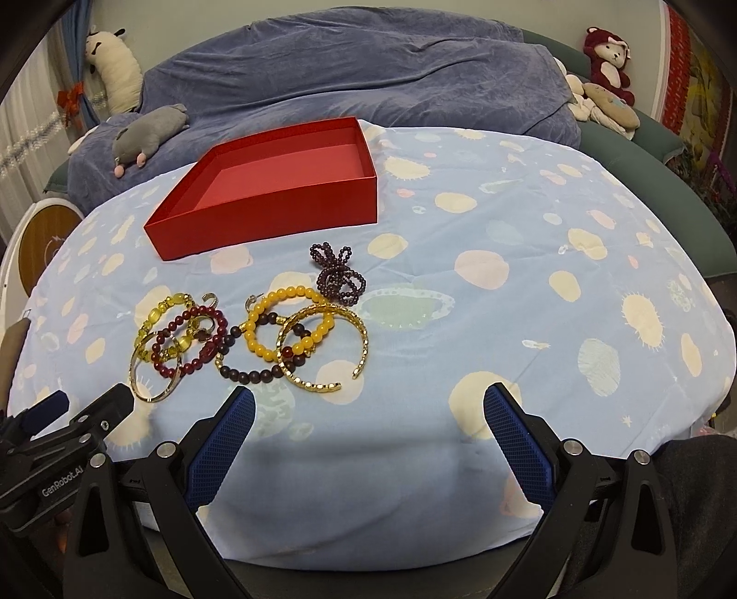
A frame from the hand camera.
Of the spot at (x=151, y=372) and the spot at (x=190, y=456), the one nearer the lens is the spot at (x=190, y=456).
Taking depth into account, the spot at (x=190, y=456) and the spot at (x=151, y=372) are 6.4 inches apart.
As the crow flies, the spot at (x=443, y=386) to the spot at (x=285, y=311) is 4.8 inches.
